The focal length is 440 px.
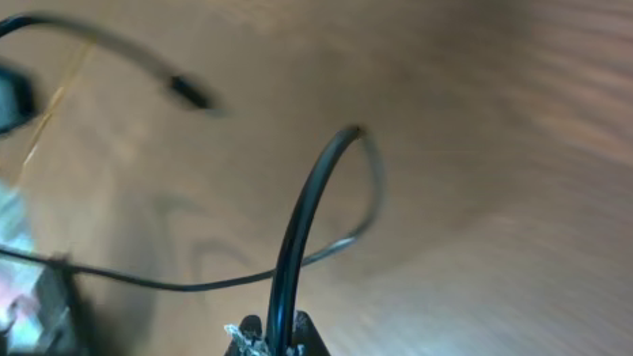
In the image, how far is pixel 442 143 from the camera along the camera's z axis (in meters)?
0.297

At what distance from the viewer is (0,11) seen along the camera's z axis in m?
0.700

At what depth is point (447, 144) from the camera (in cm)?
29.5

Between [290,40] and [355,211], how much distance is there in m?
0.196

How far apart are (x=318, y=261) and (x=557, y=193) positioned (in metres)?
0.154

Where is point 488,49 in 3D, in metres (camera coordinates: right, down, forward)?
(0.109, -0.082, 0.302)

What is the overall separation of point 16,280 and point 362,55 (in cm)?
94.3

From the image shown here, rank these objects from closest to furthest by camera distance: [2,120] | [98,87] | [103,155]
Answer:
[2,120], [103,155], [98,87]

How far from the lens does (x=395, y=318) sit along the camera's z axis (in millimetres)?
274

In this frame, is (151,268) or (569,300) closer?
(569,300)

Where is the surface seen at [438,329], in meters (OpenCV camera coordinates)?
(0.069, 0.087, 0.258)

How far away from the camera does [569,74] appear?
0.267 metres

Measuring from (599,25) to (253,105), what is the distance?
270 millimetres

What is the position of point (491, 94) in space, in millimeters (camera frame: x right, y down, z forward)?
(107, -51, 290)

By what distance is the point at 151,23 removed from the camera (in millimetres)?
632

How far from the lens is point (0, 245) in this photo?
84.7 centimetres

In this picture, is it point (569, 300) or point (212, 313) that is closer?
point (569, 300)

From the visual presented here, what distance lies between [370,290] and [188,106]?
1.035ft

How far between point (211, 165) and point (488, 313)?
286 mm

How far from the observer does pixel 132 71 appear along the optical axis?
0.620 m

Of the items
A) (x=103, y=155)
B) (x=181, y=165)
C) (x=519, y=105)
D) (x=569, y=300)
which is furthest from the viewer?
(x=103, y=155)

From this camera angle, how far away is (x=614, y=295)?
0.719ft
